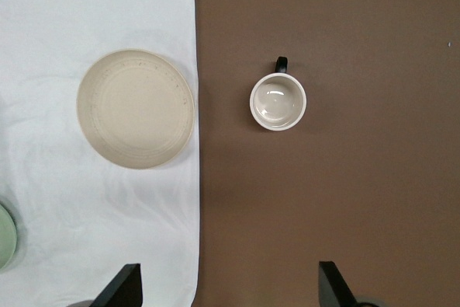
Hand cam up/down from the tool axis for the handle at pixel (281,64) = up
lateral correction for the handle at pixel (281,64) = right
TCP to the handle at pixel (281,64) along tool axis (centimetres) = 40
